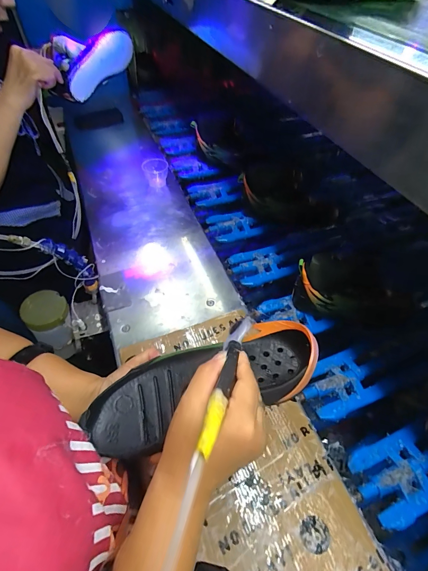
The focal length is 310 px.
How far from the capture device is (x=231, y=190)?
2.759 ft

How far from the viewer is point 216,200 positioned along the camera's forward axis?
835mm

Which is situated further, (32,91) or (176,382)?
(32,91)

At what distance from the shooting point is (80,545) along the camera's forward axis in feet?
0.658

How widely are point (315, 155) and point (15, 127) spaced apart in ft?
3.049

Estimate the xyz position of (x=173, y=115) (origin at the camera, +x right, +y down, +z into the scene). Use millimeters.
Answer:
(-147, -616, 1112)

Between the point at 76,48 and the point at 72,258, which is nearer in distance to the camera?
the point at 72,258

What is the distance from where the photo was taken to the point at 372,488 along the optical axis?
414mm

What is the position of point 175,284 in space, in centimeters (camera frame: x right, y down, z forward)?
(-7.4, -0.2, 59.3)

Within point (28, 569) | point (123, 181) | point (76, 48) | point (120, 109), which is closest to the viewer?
point (28, 569)

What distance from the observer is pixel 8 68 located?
549 mm

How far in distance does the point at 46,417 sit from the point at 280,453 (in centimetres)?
30.0

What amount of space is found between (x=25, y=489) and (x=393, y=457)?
18.38 inches

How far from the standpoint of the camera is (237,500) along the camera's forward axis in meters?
0.375

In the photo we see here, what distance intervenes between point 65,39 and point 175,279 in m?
0.630

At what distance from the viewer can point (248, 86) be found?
980 mm

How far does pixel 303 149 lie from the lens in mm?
1135

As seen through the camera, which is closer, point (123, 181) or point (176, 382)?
point (176, 382)

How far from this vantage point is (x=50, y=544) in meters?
0.182

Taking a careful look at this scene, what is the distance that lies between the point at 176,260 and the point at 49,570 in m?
0.509

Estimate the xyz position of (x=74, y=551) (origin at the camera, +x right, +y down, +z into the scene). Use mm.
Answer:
(-88, 168, 194)

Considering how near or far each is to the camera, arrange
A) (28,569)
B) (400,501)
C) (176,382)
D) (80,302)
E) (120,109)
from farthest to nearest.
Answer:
1. (120,109)
2. (80,302)
3. (400,501)
4. (176,382)
5. (28,569)

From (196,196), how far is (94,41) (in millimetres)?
400
